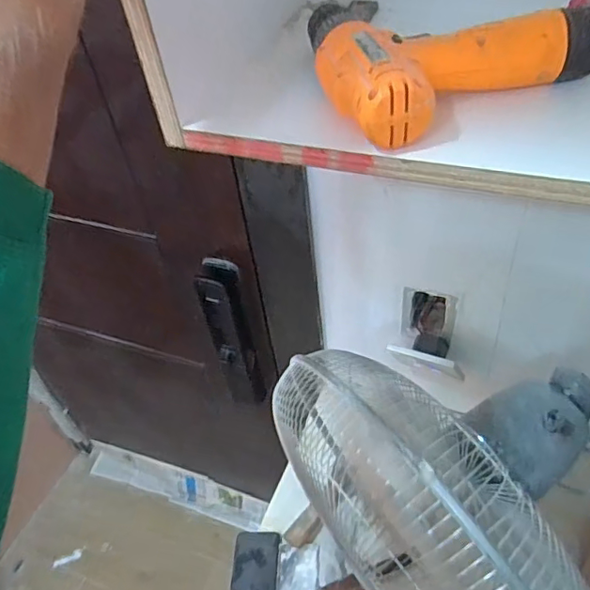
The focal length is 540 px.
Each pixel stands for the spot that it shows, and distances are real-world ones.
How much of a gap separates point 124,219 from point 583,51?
2.760ft

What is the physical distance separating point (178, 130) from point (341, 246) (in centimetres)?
45.7

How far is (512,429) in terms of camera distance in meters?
0.57

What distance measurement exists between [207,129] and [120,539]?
191.9 centimetres

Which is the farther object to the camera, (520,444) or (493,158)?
(520,444)

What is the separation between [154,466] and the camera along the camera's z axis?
2032 mm

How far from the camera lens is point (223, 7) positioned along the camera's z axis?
0.53 m

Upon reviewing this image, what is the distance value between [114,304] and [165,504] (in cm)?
96.4

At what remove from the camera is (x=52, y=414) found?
1.96 meters

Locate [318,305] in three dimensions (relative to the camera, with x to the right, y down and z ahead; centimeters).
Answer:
(4.4, 2.0, 97.6)

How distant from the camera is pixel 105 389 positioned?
1831mm

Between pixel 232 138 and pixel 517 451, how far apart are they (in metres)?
0.42

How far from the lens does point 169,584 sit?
6.027ft

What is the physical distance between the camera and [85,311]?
56.71 inches

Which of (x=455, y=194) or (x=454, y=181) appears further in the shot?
(x=455, y=194)

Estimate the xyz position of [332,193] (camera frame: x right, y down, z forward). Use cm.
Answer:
(5.3, -14.5, 77.2)

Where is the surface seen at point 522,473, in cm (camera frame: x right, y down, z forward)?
(23.4, 18.4, 54.7)

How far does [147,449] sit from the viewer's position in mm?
1932

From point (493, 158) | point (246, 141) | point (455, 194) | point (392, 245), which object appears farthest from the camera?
point (392, 245)

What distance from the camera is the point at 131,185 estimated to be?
982 mm

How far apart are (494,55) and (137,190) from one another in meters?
0.74

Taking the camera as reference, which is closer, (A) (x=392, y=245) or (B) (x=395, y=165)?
(B) (x=395, y=165)

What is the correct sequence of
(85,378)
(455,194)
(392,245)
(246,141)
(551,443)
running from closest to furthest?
1. (246,141)
2. (551,443)
3. (455,194)
4. (392,245)
5. (85,378)
